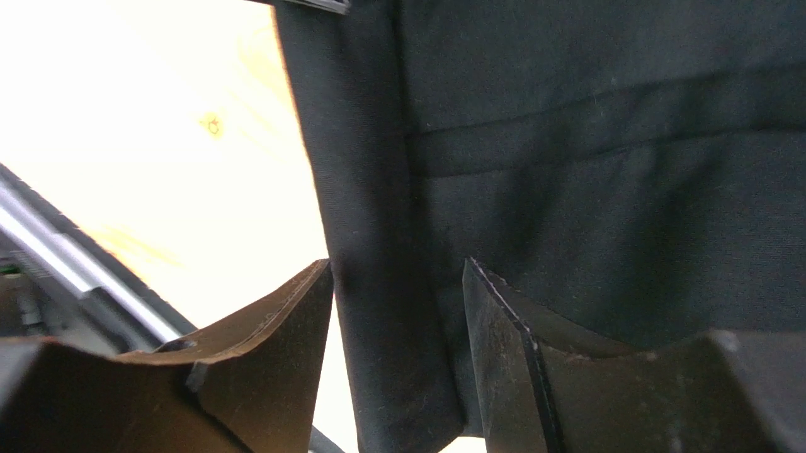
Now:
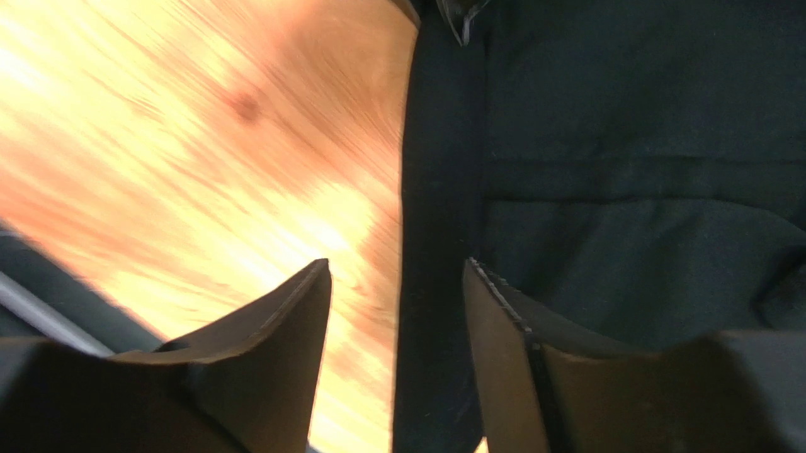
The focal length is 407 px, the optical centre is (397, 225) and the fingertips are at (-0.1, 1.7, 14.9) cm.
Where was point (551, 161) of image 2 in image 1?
[499, 119]
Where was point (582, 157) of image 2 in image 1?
[538, 107]
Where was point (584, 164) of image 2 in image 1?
[541, 116]
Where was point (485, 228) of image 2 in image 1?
[429, 211]
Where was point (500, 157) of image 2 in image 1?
[436, 127]
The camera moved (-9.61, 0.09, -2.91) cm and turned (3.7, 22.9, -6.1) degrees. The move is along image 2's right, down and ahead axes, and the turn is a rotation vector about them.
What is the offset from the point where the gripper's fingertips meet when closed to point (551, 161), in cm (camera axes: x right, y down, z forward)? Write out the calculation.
Same point in image 1: (499, 119)
Lens distortion: small
With the camera's turn undone = (499, 119) rotated by (-3.7, -22.9, 6.1) degrees = (343, 151)
Parallax in x = 343 - 551 = -208 px
Pixels from centre = 343 - 397 = -54 px
Depth = (focal length · move right - pixels from centre · move ahead) / parallax = (407 · (-9.61) - (-54) · (-2.91)) / (-208) = (-3911.27 - 157.14) / (-208) = -4068.41 / (-208) = 19.6 cm
Right of the camera = (x - centre x) · depth / focal length = (551 - 397) · 19.6 / 407 = 7.4 cm
Down from the camera = (y - centre y) · depth / focal length = (161 - 225) · 19.6 / 407 = -3.1 cm
Offset = (right, down, depth) - fingertips = (7.4, -3.1, 19.6) - (-0.1, 1.7, 14.9) = (7.5, -4.8, 4.7) cm
Would the fingertips close on that exact spot? no
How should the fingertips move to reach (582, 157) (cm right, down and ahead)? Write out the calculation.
Same point in image 1: (538, 107)
Lens distortion: small
With the camera's turn undone = (538, 107) rotated by (-3.7, -22.9, 6.1) degrees = (379, 147)
Parallax in x = 379 - 582 = -203 px
Pixels from centre = 379 - 397 = -18 px
Depth = (focal length · move right - pixels from centre · move ahead) / parallax = (407 · (-9.61) - (-18) · (-2.91)) / (-203) = (-3911.27 - 52.38) / (-203) = -3963.65 / (-203) = 19.5 cm
Right of the camera = (x - centre x) · depth / focal length = (582 - 397) · 19.5 / 407 = 8.9 cm
Down from the camera = (y - centre y) · depth / focal length = (157 - 225) · 19.5 / 407 = -3.3 cm
Offset = (right, down, depth) - fingertips = (8.9, -3.3, 19.5) - (-0.1, 1.7, 14.9) = (9.0, -5.0, 4.6) cm
Would the fingertips close on that exact spot? no
